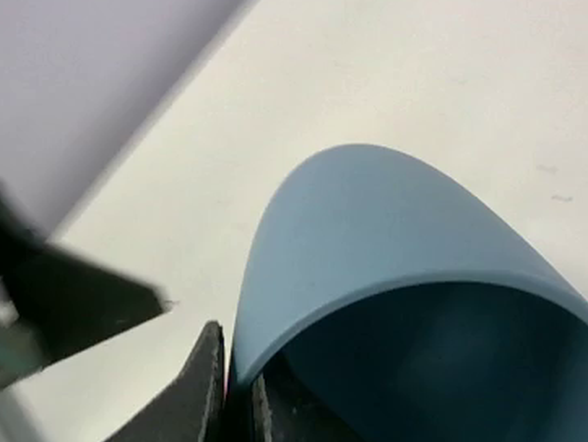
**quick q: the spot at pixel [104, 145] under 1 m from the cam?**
yes

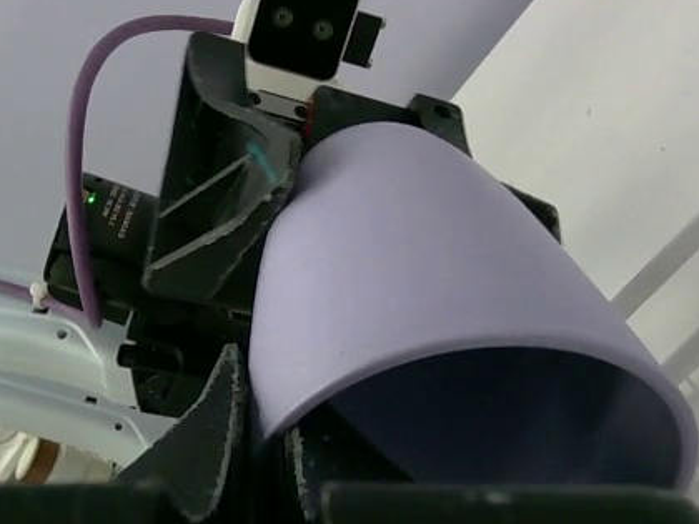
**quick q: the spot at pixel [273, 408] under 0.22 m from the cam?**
yes

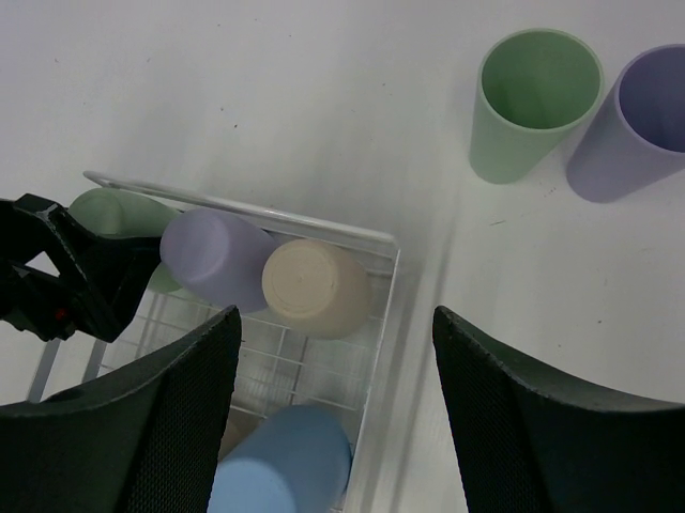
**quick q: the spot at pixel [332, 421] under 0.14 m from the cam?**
no

